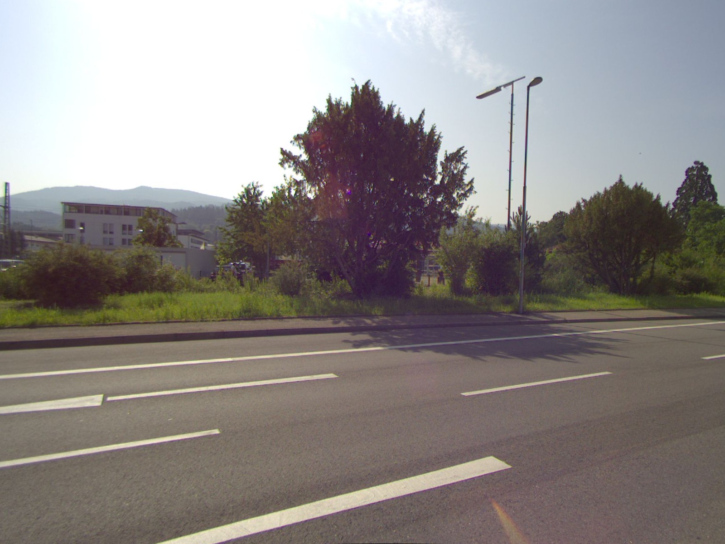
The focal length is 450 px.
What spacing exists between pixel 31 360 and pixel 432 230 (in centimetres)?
1375

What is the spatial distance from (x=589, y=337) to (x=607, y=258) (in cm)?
1798

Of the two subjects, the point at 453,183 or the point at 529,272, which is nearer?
the point at 453,183

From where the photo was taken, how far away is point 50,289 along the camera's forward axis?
40.8 feet

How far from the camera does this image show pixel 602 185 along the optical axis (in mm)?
22213

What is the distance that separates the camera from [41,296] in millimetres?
12662

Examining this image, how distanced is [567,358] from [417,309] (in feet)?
23.0

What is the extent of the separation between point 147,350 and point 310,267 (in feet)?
44.5

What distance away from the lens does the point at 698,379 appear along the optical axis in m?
6.41

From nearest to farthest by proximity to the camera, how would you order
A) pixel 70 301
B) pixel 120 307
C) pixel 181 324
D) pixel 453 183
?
pixel 181 324
pixel 120 307
pixel 70 301
pixel 453 183

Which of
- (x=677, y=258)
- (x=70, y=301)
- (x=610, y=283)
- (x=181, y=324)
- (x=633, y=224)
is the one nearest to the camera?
(x=181, y=324)

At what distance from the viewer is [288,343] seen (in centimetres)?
929

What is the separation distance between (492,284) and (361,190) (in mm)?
8558

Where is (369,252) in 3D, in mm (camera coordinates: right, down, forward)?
(268, -724, 17112)

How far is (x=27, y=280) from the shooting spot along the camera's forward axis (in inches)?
492

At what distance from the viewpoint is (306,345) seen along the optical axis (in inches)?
366

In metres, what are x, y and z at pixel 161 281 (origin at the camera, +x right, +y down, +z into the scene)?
(-6.46, 0.28, 14.85)

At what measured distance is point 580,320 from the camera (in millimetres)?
14633

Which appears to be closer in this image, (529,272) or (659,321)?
(659,321)

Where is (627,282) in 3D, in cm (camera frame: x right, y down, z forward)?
(1444, 54, 2342)

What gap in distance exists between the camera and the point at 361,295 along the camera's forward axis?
16.2 meters

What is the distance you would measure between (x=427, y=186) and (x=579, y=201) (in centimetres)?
1198

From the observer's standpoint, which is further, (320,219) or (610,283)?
(610,283)
